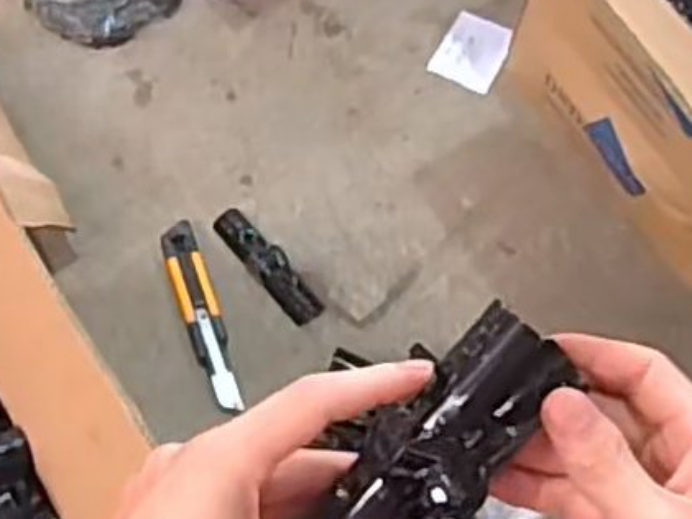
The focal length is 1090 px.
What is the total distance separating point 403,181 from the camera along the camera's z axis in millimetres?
1050

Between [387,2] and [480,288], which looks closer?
[480,288]

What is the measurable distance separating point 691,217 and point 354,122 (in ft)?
1.088

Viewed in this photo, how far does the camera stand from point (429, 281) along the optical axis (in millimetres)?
1003

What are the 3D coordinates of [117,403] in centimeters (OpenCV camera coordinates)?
(-13.6, 8.5, 64.6)

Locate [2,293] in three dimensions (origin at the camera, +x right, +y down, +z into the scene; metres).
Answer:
(-0.227, 0.022, 0.714)

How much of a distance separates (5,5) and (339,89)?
36.0 centimetres

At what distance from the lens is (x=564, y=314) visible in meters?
1.012

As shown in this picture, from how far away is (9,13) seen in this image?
1.110 metres

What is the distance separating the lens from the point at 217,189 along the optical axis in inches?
40.62

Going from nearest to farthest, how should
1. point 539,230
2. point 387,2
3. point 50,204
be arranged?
point 50,204 → point 539,230 → point 387,2

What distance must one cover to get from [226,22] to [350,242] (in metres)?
0.294

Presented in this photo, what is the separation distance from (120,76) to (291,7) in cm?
20.3

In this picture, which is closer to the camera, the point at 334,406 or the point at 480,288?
the point at 334,406

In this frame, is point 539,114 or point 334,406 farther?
point 539,114

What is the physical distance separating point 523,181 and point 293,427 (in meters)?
0.735

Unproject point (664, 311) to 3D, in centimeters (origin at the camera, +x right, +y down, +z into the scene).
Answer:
(28.5, 4.6, 99.0)

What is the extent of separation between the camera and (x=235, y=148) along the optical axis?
105.9 centimetres

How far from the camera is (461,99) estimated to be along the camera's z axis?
1119 mm

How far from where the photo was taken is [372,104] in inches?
42.93

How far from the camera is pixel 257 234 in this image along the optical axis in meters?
0.999

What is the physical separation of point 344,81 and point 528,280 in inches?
10.96

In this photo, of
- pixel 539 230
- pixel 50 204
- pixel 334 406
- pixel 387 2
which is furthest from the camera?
pixel 387 2
